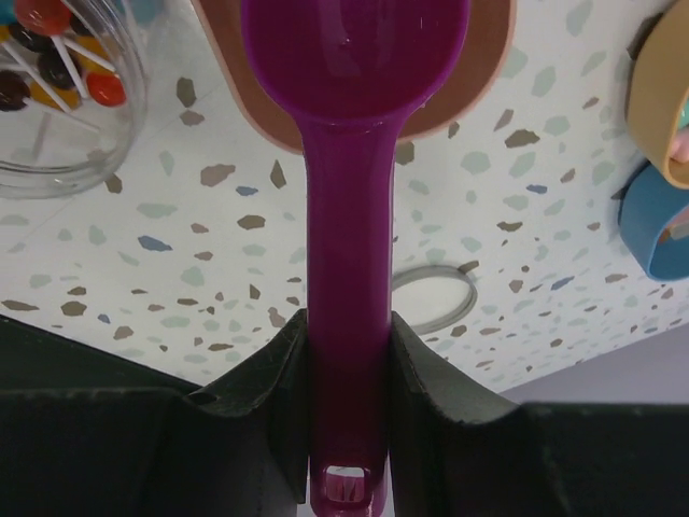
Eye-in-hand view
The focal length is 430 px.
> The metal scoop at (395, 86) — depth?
metal scoop not visible
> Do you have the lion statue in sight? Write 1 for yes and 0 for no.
0
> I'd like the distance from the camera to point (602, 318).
43.4 centimetres
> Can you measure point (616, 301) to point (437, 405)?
42.0 centimetres
